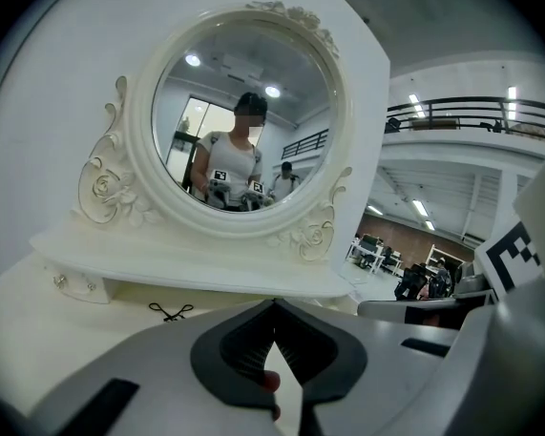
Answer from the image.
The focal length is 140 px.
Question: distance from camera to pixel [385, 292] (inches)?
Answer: 114.1 in

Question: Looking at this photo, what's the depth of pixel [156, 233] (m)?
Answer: 0.249 m

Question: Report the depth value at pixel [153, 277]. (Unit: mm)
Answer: 166 mm

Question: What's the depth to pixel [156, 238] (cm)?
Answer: 25.1 cm

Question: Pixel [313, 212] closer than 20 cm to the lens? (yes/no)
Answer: no

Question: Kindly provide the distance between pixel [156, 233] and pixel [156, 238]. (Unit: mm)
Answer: 13 mm

